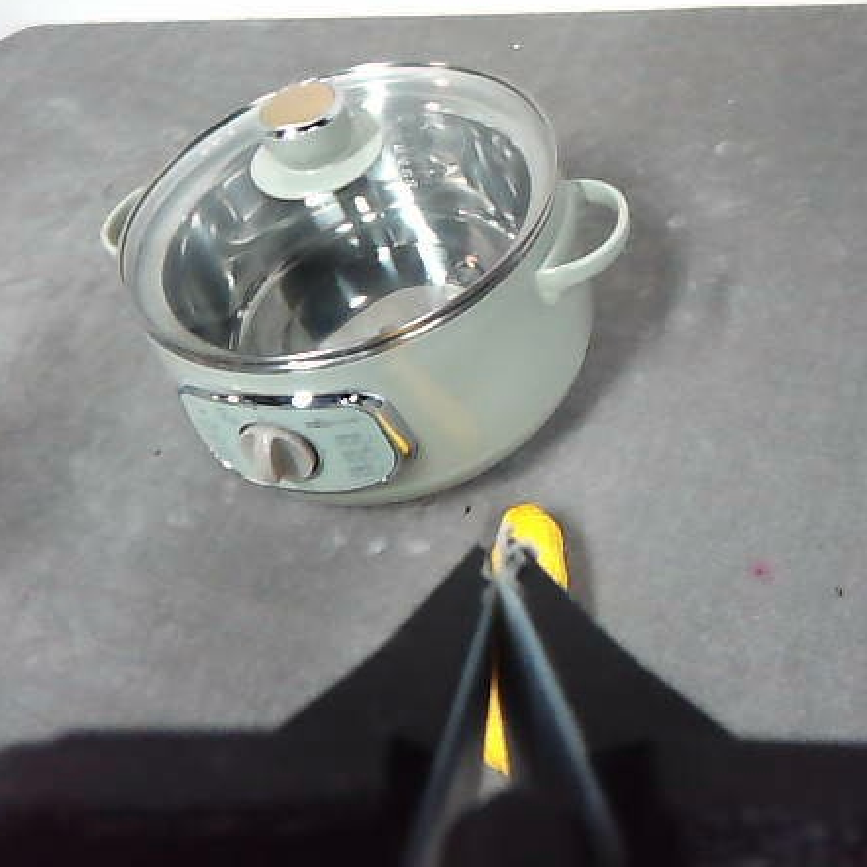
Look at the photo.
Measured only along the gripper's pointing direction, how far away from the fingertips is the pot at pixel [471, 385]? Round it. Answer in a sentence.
To be level with the pot at pixel [471, 385], the gripper must still advance 29 centimetres.

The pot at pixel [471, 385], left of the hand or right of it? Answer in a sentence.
For alignment with the pot at pixel [471, 385], the direction of travel is left.

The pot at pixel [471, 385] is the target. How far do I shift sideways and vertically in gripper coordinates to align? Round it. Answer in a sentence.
The in-plane displacement from the gripper axis to the pot at pixel [471, 385] amounts to 2 centimetres to the left and 8 centimetres down.

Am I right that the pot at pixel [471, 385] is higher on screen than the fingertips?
Yes.

